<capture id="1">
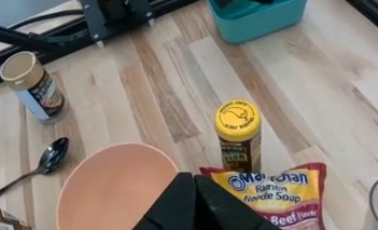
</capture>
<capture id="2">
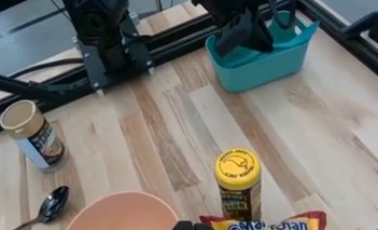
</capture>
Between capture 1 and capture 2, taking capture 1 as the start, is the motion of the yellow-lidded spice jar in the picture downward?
yes

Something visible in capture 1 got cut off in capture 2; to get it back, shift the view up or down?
down

